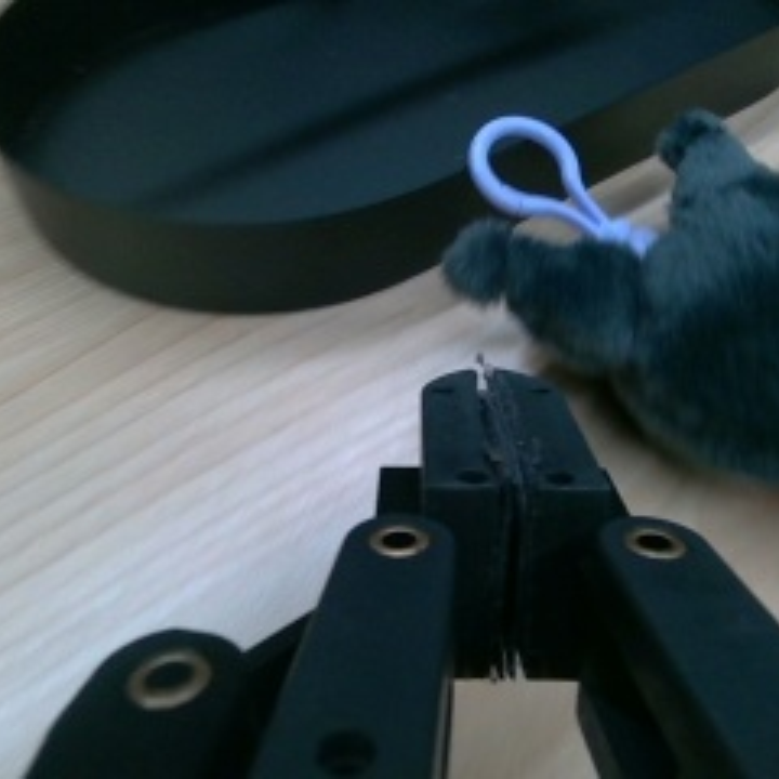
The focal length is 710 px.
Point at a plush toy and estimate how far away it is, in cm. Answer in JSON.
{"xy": [722, 313], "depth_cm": 12.5}
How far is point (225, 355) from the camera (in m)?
0.169
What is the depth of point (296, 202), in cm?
19.7
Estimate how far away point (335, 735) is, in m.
0.049
